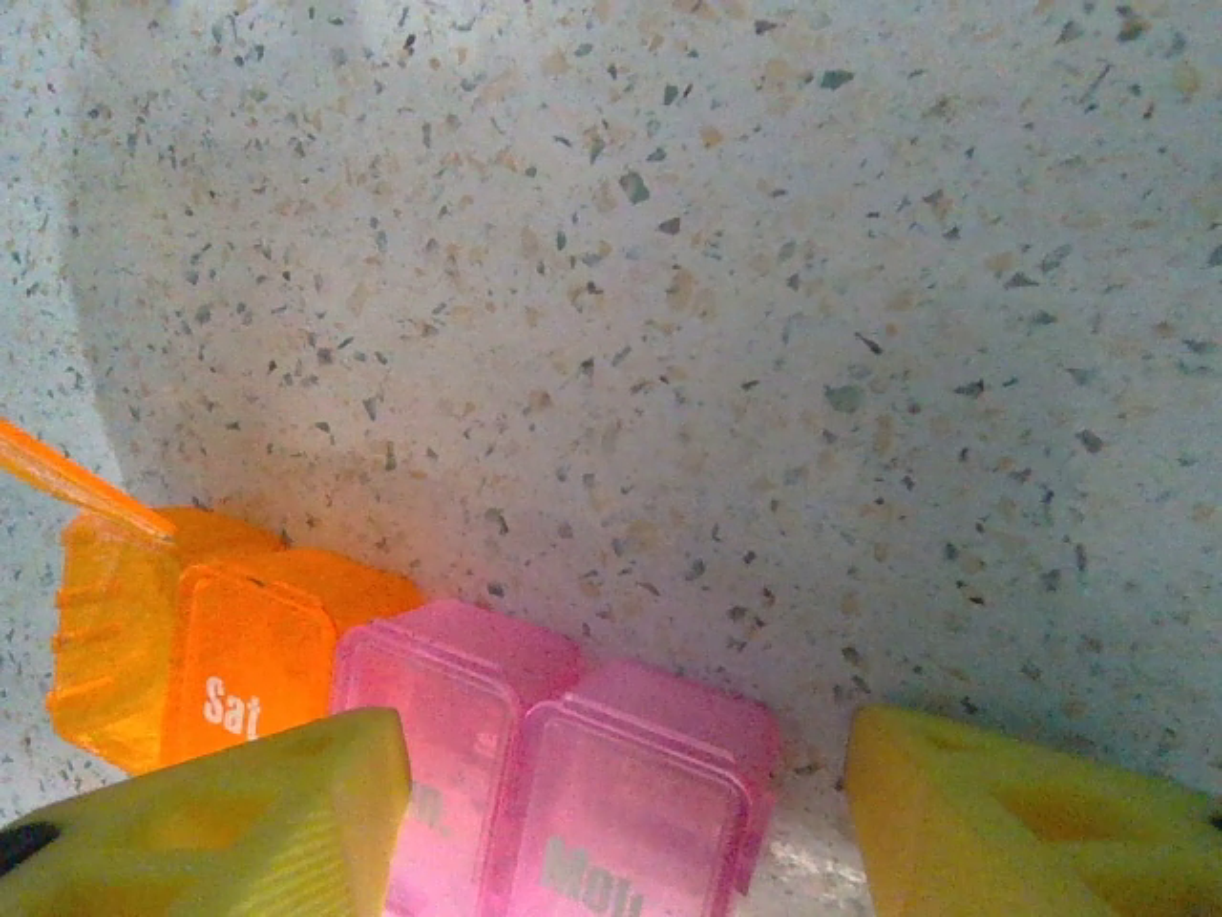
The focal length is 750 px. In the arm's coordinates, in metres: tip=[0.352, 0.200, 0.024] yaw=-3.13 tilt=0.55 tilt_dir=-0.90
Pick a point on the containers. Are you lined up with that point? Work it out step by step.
Containers: at (457, 717)
Spot straight below the gripper: (624, 743)
Gap right in the picture: about -0.019 m
Gap up in the picture: about 0.004 m
Picture right, in the arm's axes = (cos(yaw), sin(yaw)) = (cos(-3.13), sin(-3.13)) = (-1.000, -0.012)
Picture up, in the arm's axes = (-sin(yaw), cos(yaw)) = (0.012, -1.000)
Move = gap right * picture right + gap up * picture up = -0.019 * (-1.000, -0.012) + 0.004 * (0.012, -1.000) = (0.019, -0.004) m
New position = tip + move = (0.352, 0.200) + (0.019, -0.004) = (0.371, 0.196) m
Length of the move = sqrt(0.019^2 + (-0.004)^2) = 0.019 m
Lined up (within 0.02 m)? 0.019 < 0.02, so yes
